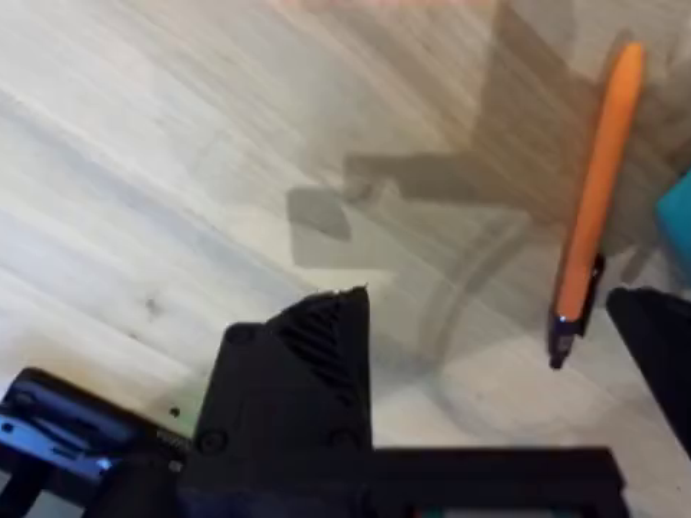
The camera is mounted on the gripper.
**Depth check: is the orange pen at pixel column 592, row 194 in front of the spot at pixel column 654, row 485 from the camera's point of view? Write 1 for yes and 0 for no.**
1

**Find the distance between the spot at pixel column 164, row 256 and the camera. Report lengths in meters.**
That's 0.241 m.

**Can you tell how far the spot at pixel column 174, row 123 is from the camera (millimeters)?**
Somewhere near 202 mm.

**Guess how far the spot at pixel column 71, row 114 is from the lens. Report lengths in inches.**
8.1 in from the camera.

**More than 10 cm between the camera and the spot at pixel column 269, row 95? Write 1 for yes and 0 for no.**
1

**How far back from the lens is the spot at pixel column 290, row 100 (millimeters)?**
About 191 mm from the camera.

